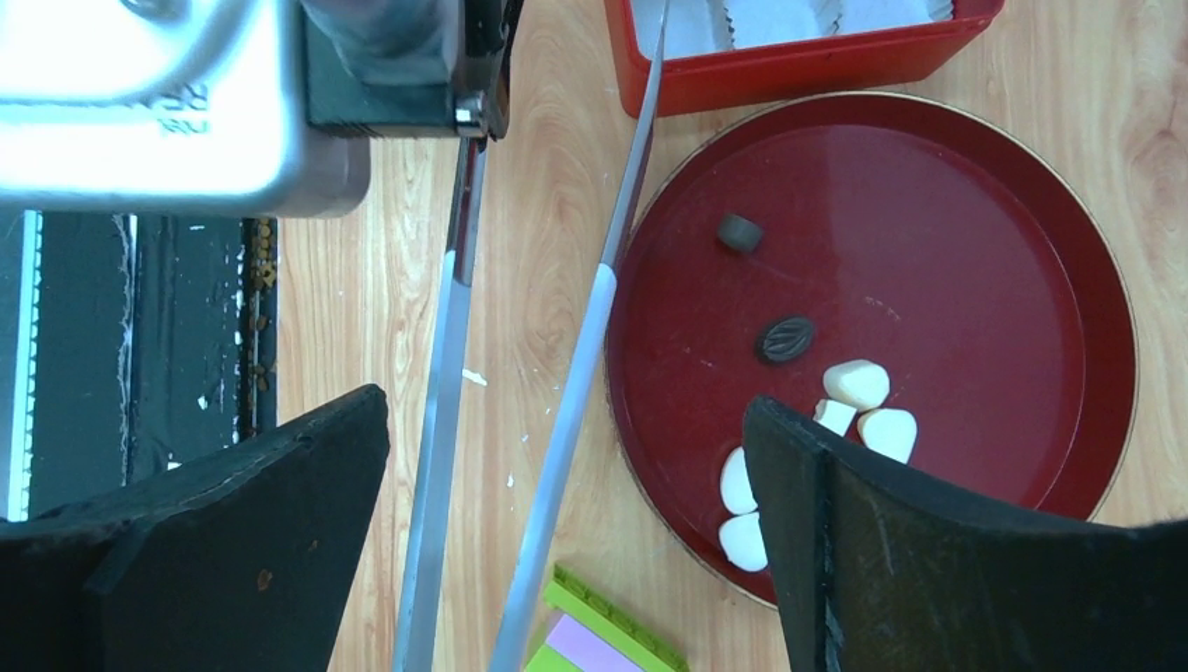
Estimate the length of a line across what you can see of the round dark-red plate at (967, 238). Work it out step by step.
Physical span ≈ 29.8 cm
Edge pixels: (610, 401), (1112, 263)
Span in the image = √((1112 - 610)² + (401 - 263)²) = 521 px
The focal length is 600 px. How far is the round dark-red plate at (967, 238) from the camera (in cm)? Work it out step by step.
Distance = focal length × physical span / span in the image = 600 × 29.8 / 521 = 34.3 cm
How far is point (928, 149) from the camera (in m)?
0.366
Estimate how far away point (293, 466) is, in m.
0.103
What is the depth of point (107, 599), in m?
0.063
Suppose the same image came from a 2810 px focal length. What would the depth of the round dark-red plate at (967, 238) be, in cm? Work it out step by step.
Distance = focal length × physical span / span in the image = 2810 × 29.8 / 521 = 160.7 cm
